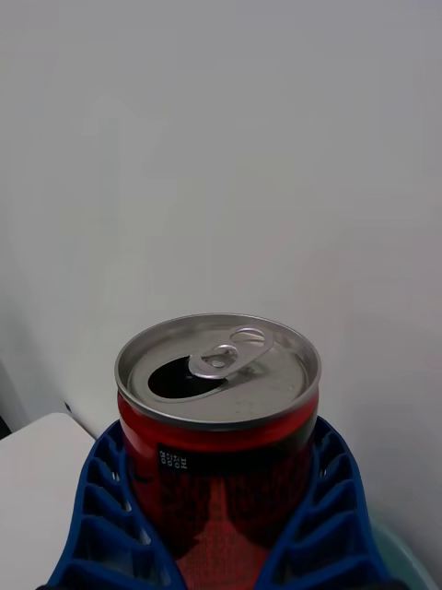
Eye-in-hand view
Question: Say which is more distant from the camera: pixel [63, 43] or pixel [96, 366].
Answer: That would be pixel [96, 366].

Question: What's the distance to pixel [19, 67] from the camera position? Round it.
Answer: Roughly 39 centimetres from the viewpoint.

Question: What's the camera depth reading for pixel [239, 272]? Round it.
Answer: Maybe 25 centimetres.

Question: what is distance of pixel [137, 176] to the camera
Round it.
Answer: 30 centimetres.

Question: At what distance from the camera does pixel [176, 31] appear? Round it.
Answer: I'd estimate 22 centimetres.

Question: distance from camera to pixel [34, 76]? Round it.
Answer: Looks like 37 centimetres.

